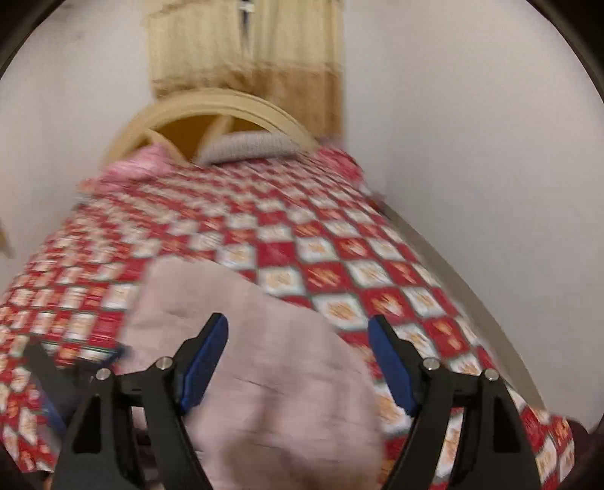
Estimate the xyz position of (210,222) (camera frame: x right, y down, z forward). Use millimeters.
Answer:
(-269, -109, 703)

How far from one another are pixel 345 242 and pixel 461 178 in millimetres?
945

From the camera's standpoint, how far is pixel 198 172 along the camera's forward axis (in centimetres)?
127.9

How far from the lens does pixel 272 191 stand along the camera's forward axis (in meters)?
0.916

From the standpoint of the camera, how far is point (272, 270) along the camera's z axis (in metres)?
0.506

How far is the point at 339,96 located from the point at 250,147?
829 millimetres

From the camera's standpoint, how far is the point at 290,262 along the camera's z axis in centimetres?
53.1

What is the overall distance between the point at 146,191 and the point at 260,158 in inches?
28.85

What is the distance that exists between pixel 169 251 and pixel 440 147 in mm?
1449

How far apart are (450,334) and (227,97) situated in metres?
1.801

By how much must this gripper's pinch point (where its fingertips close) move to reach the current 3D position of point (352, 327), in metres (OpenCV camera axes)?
(0.097, 0.084, 0.248)

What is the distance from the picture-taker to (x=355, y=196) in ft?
3.012

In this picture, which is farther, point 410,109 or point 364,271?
point 410,109

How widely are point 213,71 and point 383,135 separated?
144.5 centimetres

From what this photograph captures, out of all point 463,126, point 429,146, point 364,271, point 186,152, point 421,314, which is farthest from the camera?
point 186,152

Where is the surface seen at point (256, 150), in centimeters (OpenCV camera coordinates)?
(-23.1, -64.5, 128.5)

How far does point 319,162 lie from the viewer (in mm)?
1470

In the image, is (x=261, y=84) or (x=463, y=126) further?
(x=261, y=84)

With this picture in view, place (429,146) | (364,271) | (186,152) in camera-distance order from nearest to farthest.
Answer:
(364,271) < (429,146) < (186,152)

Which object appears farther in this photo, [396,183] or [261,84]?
[396,183]

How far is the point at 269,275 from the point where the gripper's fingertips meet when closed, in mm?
368

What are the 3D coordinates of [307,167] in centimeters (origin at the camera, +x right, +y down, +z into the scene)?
(7.1, -52.1, 127.6)

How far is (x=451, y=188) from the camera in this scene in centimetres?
107.9

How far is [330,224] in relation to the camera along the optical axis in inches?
26.94

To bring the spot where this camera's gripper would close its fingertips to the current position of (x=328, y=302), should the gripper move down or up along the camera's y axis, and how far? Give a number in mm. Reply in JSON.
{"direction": "down", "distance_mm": 49}

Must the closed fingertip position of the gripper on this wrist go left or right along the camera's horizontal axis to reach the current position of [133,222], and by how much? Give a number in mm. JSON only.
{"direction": "left", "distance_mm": 637}

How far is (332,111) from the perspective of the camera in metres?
1.495
